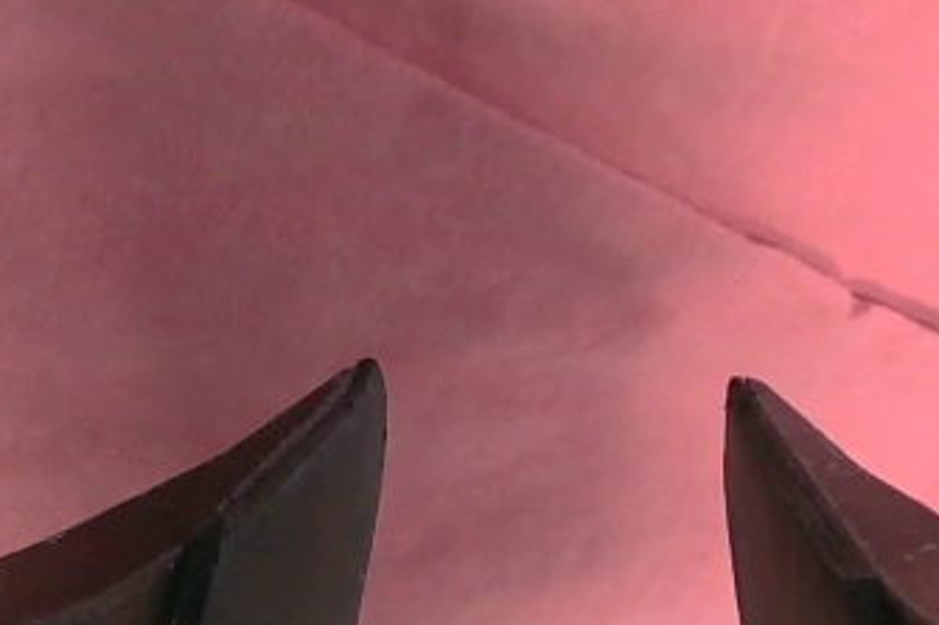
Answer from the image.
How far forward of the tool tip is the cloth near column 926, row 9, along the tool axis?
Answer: around 7.5cm
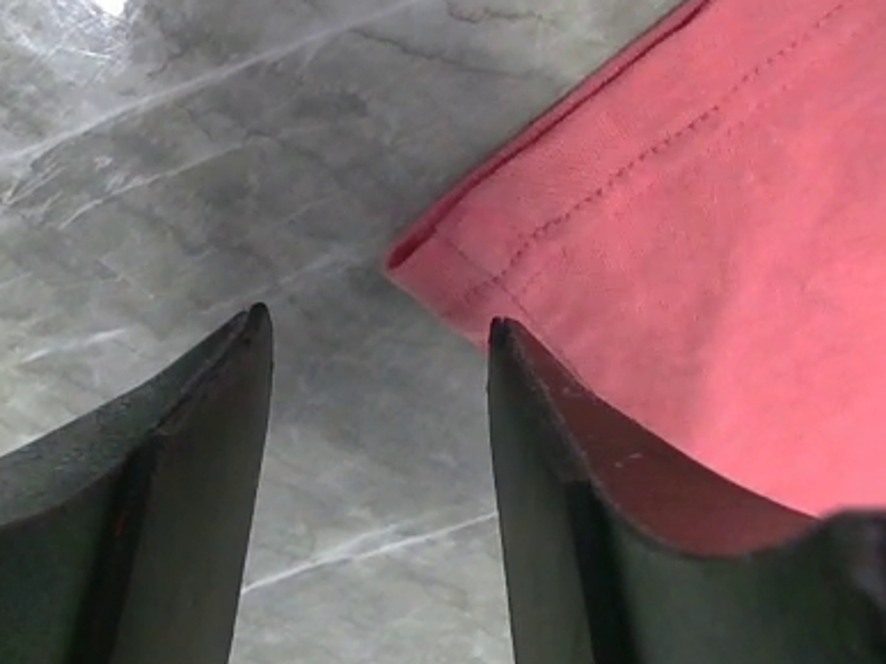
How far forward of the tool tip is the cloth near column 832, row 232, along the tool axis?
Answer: around 2.2cm
